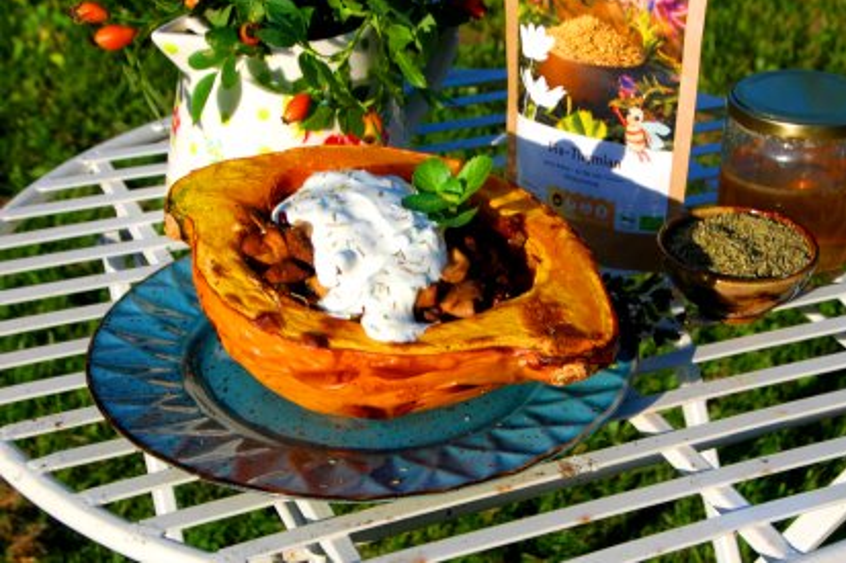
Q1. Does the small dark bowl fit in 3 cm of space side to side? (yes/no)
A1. No

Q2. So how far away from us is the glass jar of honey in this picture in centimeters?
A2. The glass jar of honey appears at a camera distance of 117.3 cm.

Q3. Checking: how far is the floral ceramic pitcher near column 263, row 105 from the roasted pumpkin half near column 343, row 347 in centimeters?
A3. The distance of the floral ceramic pitcher near column 263, row 105 from the roasted pumpkin half near column 343, row 347 is about 23.7 cm.

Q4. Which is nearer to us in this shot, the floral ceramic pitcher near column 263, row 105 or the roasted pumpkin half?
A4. Measured from the camera, the closer of the floral ceramic pitcher near column 263, row 105 and the roasted pumpkin half is the roasted pumpkin half.

